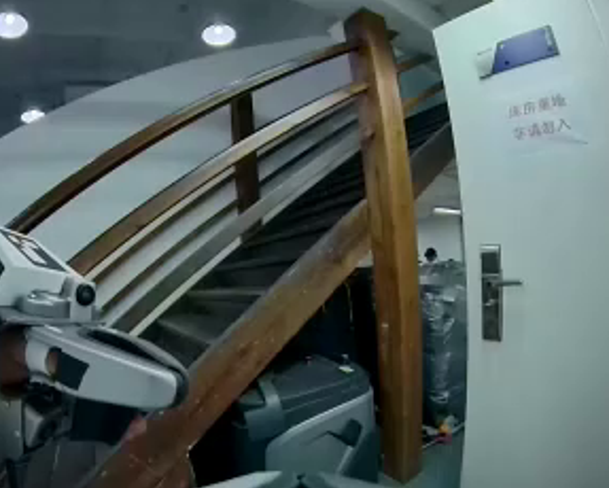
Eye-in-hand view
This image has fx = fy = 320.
The difference in camera distance, point column 393, row 35 minus point column 166, row 431, is 78.9cm.
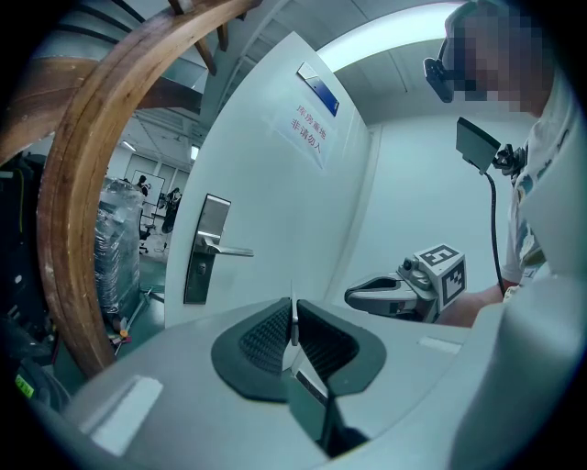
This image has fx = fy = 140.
The difference in camera distance, point column 366, row 147 minus point column 396, row 200, is 11.3cm.
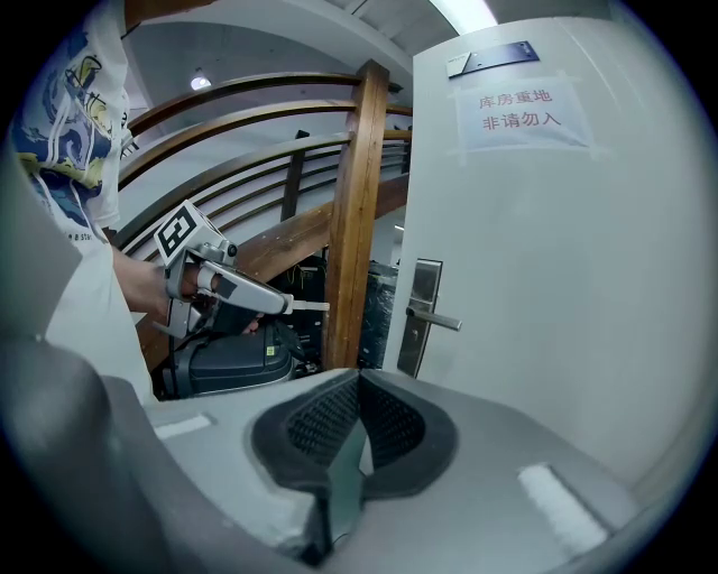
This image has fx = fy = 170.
The difference in camera distance, point column 287, row 168 minus point column 276, row 361, is 104.6cm.
